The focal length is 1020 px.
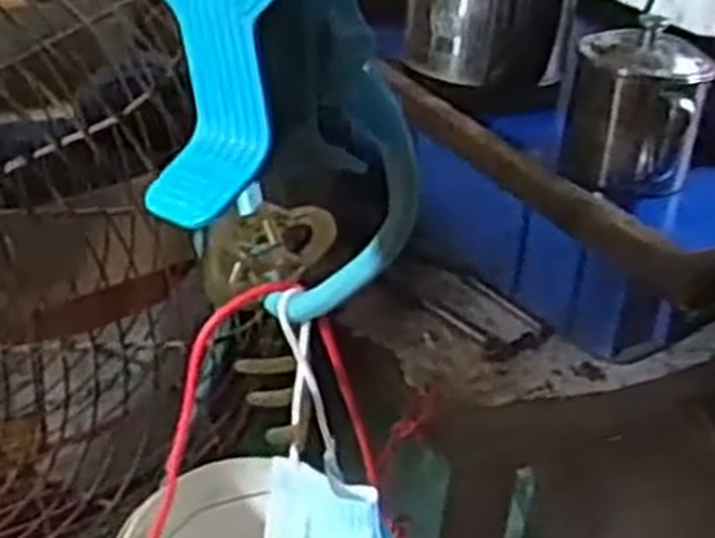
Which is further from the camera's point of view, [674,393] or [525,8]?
[674,393]

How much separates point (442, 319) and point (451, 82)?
0.212 m

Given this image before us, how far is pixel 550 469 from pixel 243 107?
128.3 cm

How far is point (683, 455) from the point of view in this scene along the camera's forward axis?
1286mm

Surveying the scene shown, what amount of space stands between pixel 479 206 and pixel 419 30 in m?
0.171

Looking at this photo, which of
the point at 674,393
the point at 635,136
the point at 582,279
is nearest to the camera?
the point at 635,136

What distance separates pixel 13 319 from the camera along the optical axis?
0.746 metres

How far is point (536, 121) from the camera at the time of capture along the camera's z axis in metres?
0.950

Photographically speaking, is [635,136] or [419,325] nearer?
[635,136]

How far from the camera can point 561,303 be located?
89.5 centimetres

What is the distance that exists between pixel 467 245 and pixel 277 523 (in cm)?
65.5

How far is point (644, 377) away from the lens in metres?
0.822

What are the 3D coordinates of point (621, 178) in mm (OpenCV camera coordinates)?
(199, -68, 768)

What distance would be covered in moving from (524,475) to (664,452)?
7.71 inches

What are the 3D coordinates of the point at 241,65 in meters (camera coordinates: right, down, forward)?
(-0.026, -0.046, 0.228)

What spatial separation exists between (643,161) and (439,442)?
10.62 inches

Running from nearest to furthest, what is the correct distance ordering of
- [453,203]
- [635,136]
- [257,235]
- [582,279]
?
[257,235] → [635,136] → [582,279] → [453,203]

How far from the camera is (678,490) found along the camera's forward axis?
4.309 feet

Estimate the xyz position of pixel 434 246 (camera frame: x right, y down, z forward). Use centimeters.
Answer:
(7.8, -2.3, 102.7)

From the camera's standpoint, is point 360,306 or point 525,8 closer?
point 525,8

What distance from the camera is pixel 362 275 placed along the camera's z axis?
307 mm

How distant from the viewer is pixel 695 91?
0.734m

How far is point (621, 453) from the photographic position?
4.473ft
